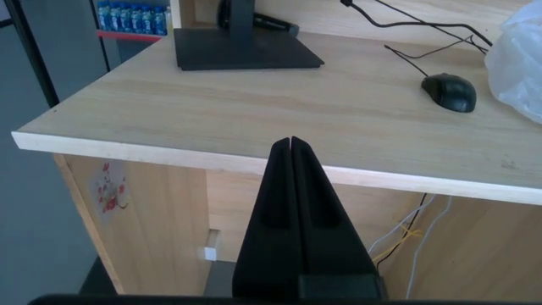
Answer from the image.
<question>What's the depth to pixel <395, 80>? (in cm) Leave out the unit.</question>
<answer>39.8</answer>
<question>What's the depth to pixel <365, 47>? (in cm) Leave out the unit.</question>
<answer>52.3</answer>
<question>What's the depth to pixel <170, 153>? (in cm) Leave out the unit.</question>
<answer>22.7</answer>
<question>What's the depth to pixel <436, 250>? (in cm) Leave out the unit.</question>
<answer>77.1</answer>
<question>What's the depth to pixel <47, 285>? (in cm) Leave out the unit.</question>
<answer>95.8</answer>
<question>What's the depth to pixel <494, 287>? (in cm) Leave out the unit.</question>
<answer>58.7</answer>
